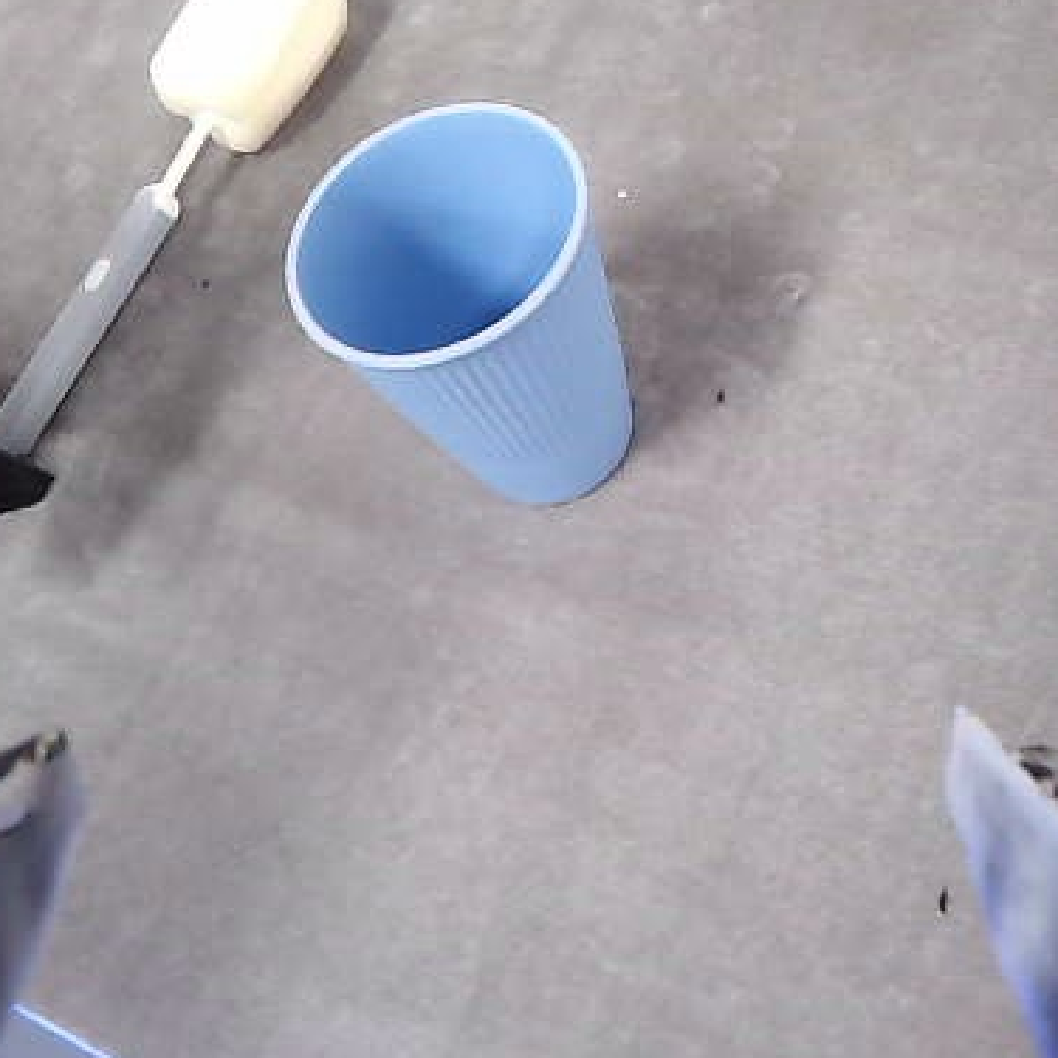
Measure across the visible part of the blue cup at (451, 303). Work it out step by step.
Actual size ≈ 10.8 cm
Opposite edges: (411, 116), (490, 483)
Apparent size = sqrt((490 - 411)^2 + (483 - 116)^2) = 375 px
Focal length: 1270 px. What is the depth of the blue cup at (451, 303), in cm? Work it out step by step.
Depth = focal length * actual size / apparent size = 1270 * 10.8 / 375 = 36.6 cm
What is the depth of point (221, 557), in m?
0.44
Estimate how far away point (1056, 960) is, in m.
0.10
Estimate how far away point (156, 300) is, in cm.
50.1
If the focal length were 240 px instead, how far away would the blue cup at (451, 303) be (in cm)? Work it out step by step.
Depth = focal length * actual size / apparent size = 240 * 10.8 / 375 = 6.9 cm
